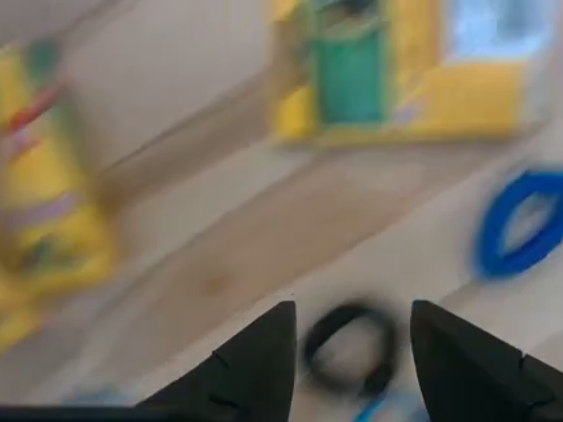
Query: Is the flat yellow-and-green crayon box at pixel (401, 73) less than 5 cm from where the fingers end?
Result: Nope.
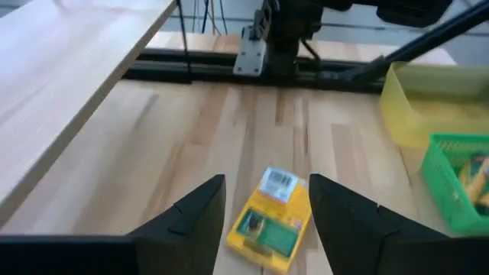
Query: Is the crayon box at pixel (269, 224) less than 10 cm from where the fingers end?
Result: Nope.
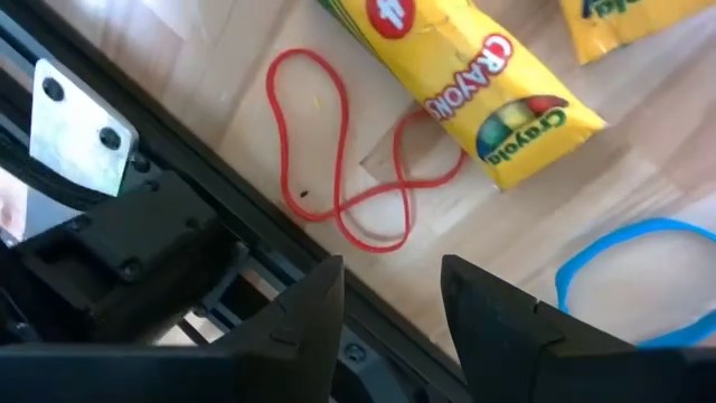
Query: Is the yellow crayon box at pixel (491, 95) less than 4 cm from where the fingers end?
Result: Nope.
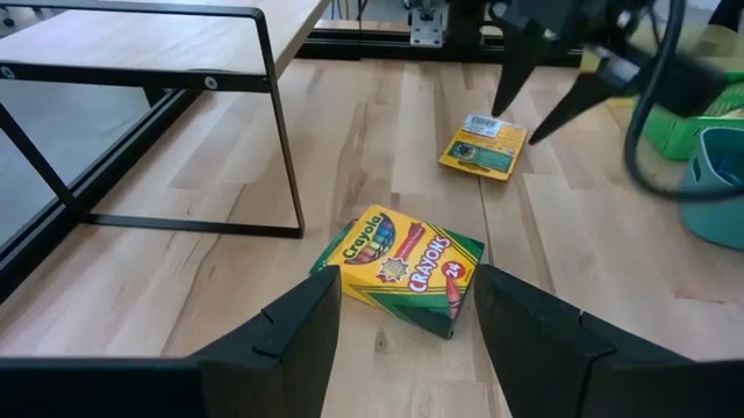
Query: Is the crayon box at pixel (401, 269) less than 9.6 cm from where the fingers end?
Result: Nope.
